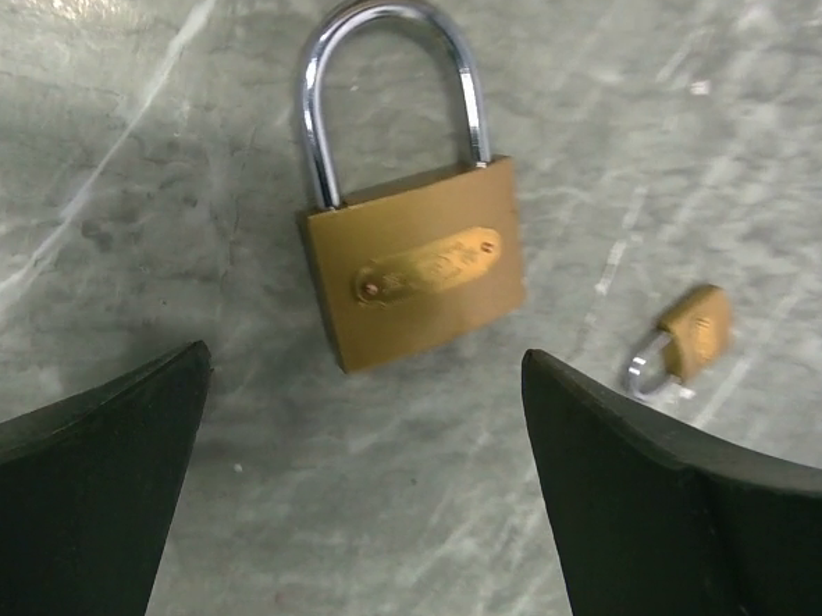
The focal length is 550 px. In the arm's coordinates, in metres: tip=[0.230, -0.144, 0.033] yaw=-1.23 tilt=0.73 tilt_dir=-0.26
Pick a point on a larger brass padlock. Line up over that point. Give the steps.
Larger brass padlock: at (416, 259)
Going straight down, the gripper lands at: (346, 343)
Gap right in the image ~ 0.020 m
Gap up in the image ~ 0.025 m
Image right, in the arm's axes = (cos(yaw), sin(yaw)) = (cos(-1.23), sin(-1.23)) = (0.334, -0.942)
Image up, in the arm's axes = (-sin(yaw), cos(yaw)) = (0.942, 0.334)
Move = gap right * image right + gap up * image up = 0.020 * (0.334, -0.942) + 0.025 * (0.942, 0.334) = (0.030, -0.010) m
Goal = tip + move = (0.230, -0.144) + (0.030, -0.010) = (0.260, -0.154) m
Length of the move = sqrt(0.030**2 + (-0.010)**2) = 0.032 m
Lined up to begin with (within 0.02 m)? 0.032 >= 0.02, so no
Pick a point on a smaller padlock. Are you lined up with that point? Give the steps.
Smaller padlock: at (694, 331)
Going straight down, the gripper lands at: (346, 343)
Gap right in the image ~ 0.162 m
Gap up in the image ~ -0.021 m (as if seen from straight overhead; perspective puts the point's pixel above the landing spot)
Image right, in the arm's axes = (cos(yaw), sin(yaw)) = (cos(-1.23), sin(-1.23)) = (0.334, -0.942)
Image up, in the arm's axes = (-sin(yaw), cos(yaw)) = (0.942, 0.334)
Move = gap right * image right + gap up * image up = 0.162 * (0.334, -0.942) + (-0.021) * (0.942, 0.334) = (0.034, -0.160) m
Goal = tip + move = (0.230, -0.144) + (0.034, -0.160) = (0.264, -0.304) m
Length of the move = sqrt(0.034**2 + (-0.160)**2) = 0.164 m
Lined up (within 0.02 m)? 0.164 >= 0.02, so no
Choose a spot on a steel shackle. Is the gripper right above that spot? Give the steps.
Steel shackle: at (353, 13)
Going straight down, the gripper lands at: (346, 343)
Gap right in the image ~ 0.008 m
Gap up in the image ~ 0.091 m
Image right, in the arm's axes = (cos(yaw), sin(yaw)) = (cos(-1.23), sin(-1.23)) = (0.334, -0.942)
Image up, in the arm's axes = (-sin(yaw), cos(yaw)) = (0.942, 0.334)
Move = gap right * image right + gap up * image up = 0.008 * (0.334, -0.942) + 0.091 * (0.942, 0.334) = (0.088, 0.023) m
Goal = tip + move = (0.230, -0.144) + (0.088, 0.023) = (0.318, -0.121) m
Length of the move = sqrt(0.088**2 + 0.023**2) = 0.091 m
Lined up (within 0.02 m)? 0.091 >= 0.02, so no
